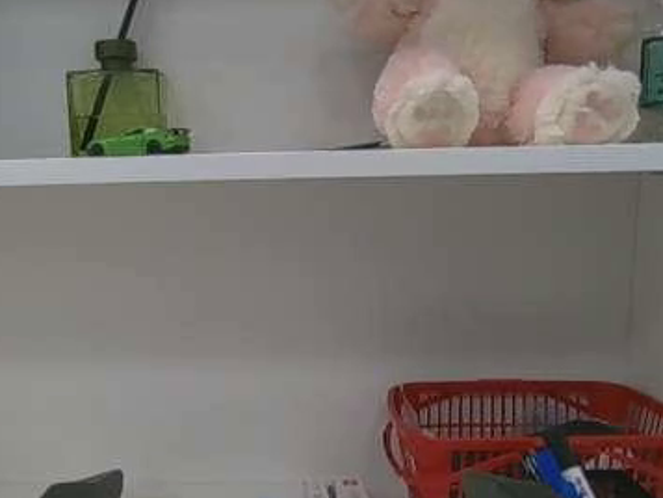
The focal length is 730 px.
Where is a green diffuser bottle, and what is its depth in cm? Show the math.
Position in the image: (116, 101)
Edge pixels: (67, 99), (164, 92)
Span in pixels = √((164 - 67)² + (99 - 92)²) = 97 px
Actual span ≈ 9.4 cm
Distance = focal length × actual span / span in pixels = 730 × 9.4 / 97 = 70.7 cm
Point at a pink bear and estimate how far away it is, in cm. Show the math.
Position in the image: (487, 23)
Edge pixels: (340, 6), (615, 2)
Span in pixels = √((615 - 340)² + (6 - 2)²) = 275 px
Actual span ≈ 22.8 cm
Distance = focal length × actual span / span in pixels = 730 × 22.8 / 275 = 60.5 cm
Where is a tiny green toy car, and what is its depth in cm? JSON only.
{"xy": [153, 140], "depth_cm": 49.2}
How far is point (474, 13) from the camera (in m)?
0.596
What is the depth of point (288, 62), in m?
0.722
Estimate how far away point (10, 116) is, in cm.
74.2
